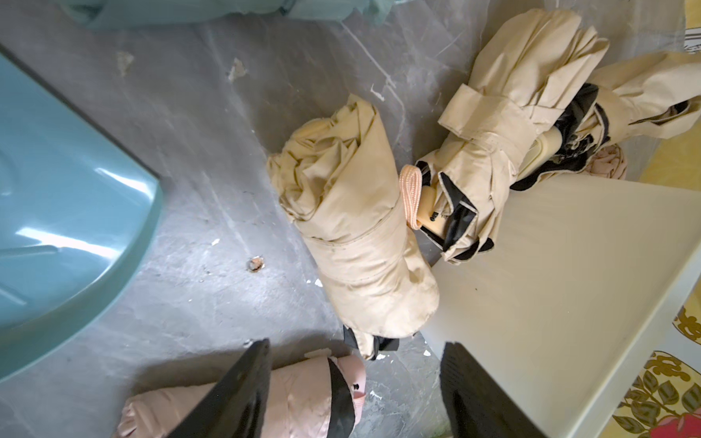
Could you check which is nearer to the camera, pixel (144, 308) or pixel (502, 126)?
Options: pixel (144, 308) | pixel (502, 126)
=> pixel (144, 308)
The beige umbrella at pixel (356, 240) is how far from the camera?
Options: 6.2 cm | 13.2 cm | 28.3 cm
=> 13.2 cm
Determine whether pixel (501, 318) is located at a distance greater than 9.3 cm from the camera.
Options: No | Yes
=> Yes
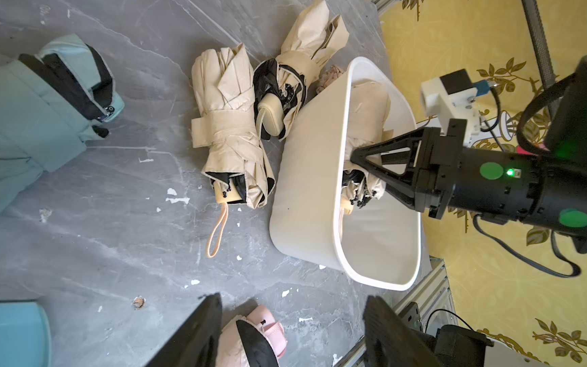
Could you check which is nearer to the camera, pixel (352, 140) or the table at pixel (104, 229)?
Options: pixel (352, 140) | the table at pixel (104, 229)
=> the table at pixel (104, 229)
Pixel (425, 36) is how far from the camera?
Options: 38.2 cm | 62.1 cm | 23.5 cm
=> 62.1 cm
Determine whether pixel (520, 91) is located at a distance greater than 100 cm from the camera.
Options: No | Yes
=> No
